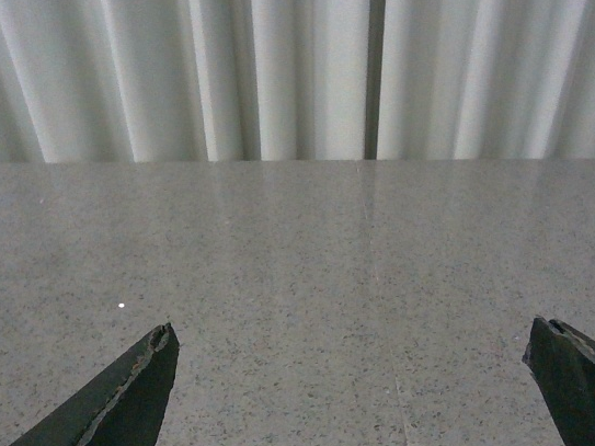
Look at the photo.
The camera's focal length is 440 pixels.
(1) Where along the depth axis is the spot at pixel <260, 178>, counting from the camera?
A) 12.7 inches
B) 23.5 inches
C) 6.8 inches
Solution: B
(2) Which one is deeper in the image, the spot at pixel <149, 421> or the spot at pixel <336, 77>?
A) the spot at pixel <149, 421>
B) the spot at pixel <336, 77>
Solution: B
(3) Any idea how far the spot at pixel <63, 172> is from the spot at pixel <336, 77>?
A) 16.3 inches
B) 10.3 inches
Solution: A
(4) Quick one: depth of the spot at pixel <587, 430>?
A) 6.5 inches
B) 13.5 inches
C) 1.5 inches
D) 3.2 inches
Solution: D
